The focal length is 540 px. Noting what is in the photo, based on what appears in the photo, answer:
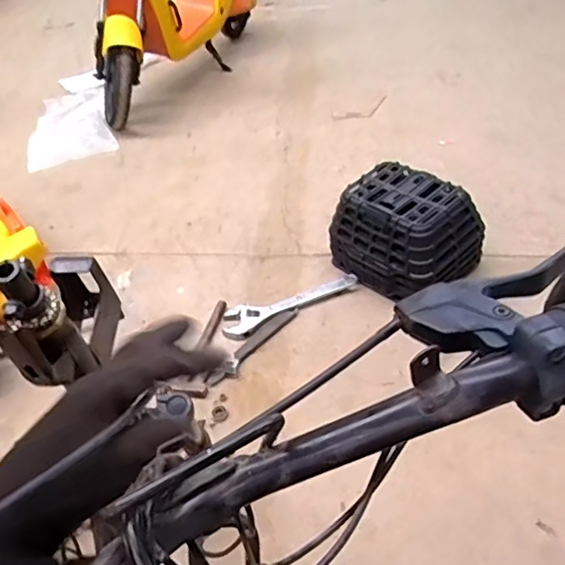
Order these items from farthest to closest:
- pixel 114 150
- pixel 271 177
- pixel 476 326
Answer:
pixel 114 150
pixel 271 177
pixel 476 326

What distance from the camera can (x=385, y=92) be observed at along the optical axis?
2216mm

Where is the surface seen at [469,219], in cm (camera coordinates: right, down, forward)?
(42.8, -14.4, 124.7)

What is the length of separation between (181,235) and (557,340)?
1.46 meters

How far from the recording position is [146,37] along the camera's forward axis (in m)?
2.26

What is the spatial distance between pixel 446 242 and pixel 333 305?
1.030 feet

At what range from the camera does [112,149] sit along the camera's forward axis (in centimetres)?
211.5

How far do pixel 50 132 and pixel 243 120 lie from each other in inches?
31.11

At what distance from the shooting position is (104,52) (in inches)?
84.41

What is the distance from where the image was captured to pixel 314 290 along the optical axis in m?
1.36

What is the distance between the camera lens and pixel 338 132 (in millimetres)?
1978

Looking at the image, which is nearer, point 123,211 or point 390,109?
point 123,211

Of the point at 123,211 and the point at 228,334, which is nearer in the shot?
the point at 228,334

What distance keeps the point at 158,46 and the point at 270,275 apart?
1.34 m

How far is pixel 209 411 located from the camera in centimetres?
111.8

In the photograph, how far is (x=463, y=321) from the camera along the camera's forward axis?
0.948 ft

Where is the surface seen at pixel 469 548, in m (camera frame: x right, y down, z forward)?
(0.299, 0.426, 0.873)

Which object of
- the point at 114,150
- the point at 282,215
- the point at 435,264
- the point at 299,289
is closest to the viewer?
the point at 435,264

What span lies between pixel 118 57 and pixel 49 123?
46.2cm

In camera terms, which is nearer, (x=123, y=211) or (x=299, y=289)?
(x=299, y=289)

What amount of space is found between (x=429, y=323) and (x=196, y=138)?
6.268ft

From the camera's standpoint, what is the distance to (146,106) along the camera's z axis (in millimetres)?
2329

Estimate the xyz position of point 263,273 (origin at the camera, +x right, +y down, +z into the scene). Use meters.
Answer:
(-0.049, -0.023, 1.444)
